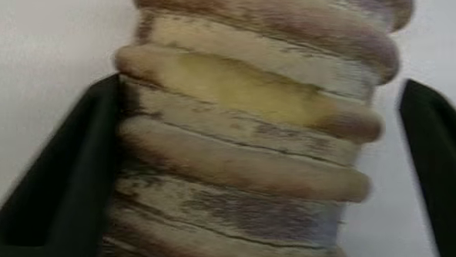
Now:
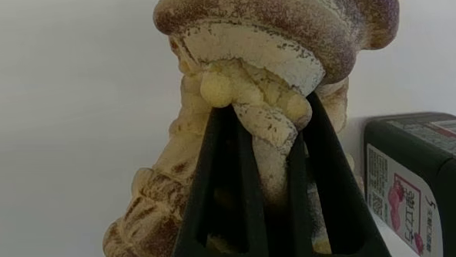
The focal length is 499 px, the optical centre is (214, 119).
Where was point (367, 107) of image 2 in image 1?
out of view
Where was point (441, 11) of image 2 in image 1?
out of view
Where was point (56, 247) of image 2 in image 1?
out of view
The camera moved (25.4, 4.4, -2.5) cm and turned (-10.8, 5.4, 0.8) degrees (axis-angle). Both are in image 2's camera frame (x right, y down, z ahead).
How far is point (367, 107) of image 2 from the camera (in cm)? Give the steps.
Match in image 1: out of view, so can't triangulate
Depth ≈ 25.5 cm
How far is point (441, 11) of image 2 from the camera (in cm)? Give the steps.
Match in image 1: out of view, so can't triangulate
Depth ≈ 25.3 cm
